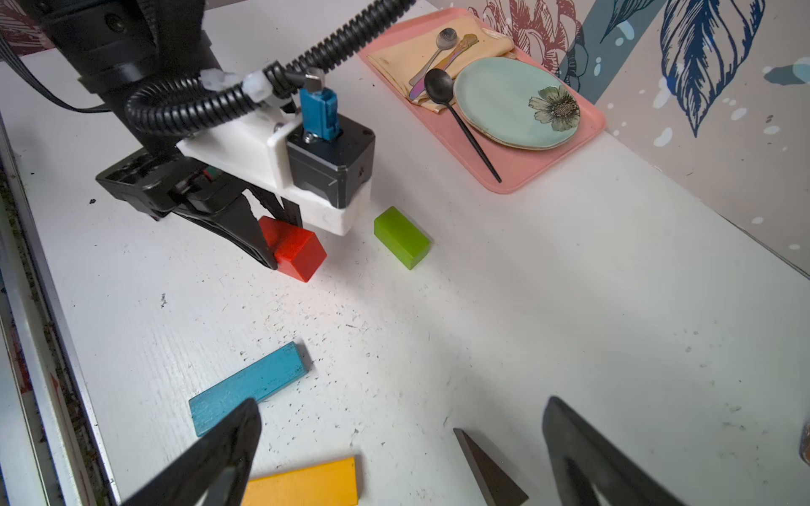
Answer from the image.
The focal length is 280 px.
**Question:** You're trying to reach the red wooden brick at pixel (x=293, y=247). Move left or right?
**Answer:** left

**Question:** what's the forward distance to the green wooden brick at pixel (x=400, y=236) from the fingertips along the approach axis
Give it in inches.
**Answer:** 8.6

**Question:** I need to line up with the green wooden brick at pixel (x=400, y=236). How far sideways (inches)? Count right as positive.
**Answer:** -0.2

**Question:** Robot, how far forward along the gripper's pointing direction is the red wooden brick at pixel (x=293, y=247) from your fingertips (inches)?
**Answer:** 5.2

